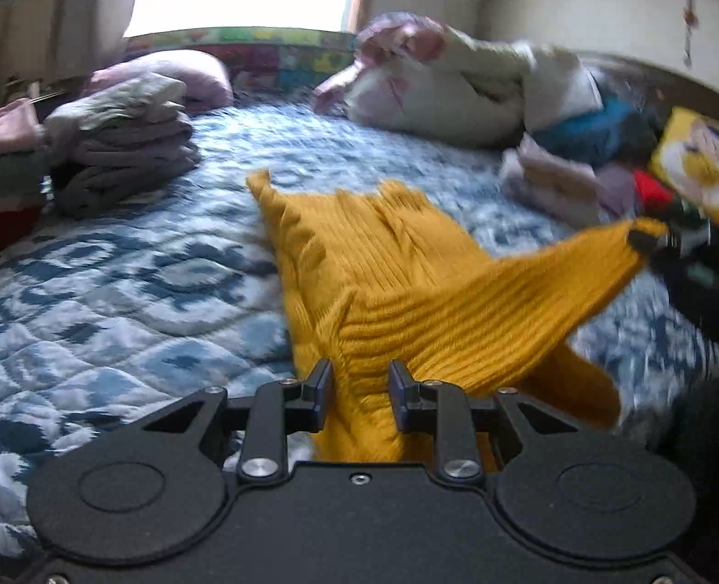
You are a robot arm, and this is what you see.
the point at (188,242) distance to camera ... 29 cm
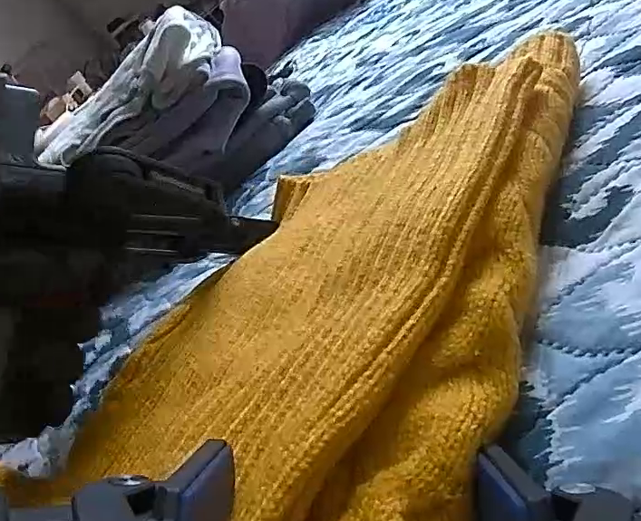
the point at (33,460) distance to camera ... 37 cm
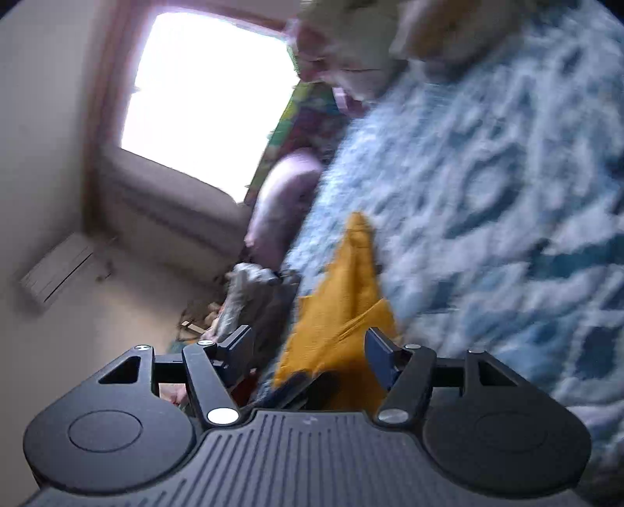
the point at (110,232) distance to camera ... 237 cm
